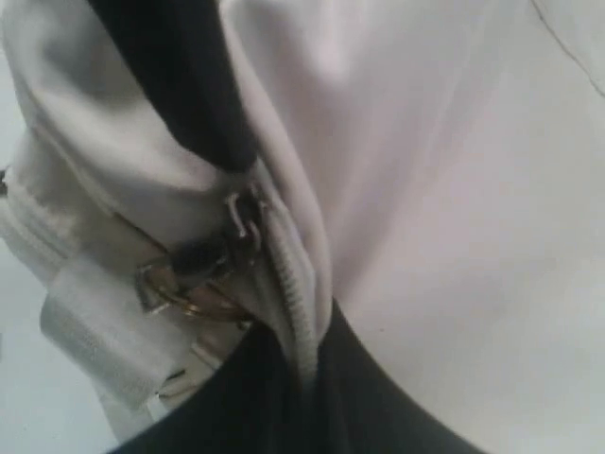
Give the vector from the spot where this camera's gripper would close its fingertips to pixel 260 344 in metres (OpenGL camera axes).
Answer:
(-0.007, 0.006, 0.030)

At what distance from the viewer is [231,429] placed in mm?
63

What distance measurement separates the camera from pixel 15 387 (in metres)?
0.262

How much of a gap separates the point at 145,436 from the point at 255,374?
23 millimetres

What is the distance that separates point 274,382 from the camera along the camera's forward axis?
0.255ft

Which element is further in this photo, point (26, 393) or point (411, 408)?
point (26, 393)

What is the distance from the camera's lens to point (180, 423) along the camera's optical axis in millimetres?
64

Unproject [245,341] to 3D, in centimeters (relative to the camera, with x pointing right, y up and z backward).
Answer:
(-1.1, -2.6, -9.1)

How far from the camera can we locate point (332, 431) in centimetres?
6.5

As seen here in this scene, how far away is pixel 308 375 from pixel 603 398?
0.752ft

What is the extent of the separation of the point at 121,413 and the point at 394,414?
0.773 ft

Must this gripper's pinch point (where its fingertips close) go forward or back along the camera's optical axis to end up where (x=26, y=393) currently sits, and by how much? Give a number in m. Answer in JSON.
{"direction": "forward", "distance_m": 0.142}

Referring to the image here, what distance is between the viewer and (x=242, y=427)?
0.064 m

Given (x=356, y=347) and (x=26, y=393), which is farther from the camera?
(x=26, y=393)

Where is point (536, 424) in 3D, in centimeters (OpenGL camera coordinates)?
(12.5, -11.4, -25.0)

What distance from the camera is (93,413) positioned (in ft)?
0.859

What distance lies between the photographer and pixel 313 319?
0.328 feet

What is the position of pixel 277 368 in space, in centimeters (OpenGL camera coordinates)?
(-0.4, -2.8, -8.2)

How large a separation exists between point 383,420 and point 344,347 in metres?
0.024

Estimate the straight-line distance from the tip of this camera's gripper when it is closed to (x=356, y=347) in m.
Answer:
0.033

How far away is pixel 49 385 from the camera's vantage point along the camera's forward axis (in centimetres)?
26.4

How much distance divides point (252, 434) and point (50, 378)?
25.2 centimetres

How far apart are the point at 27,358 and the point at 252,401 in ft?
0.819

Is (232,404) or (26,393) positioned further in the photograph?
(26,393)
